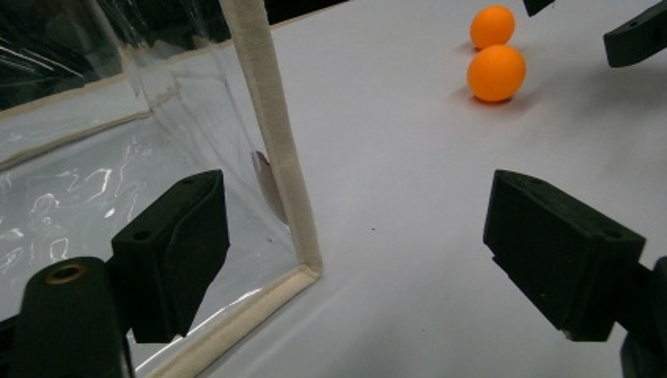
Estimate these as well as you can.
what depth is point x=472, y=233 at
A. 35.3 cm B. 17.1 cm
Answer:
B.
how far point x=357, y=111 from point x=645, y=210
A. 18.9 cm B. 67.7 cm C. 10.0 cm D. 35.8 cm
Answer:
A.
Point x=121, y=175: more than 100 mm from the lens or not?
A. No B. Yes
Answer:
B.
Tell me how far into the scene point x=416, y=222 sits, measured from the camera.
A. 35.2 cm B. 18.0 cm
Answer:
B.
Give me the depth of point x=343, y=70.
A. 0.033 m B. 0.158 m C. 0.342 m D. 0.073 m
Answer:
C.
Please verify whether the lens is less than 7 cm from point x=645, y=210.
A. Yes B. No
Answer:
B.
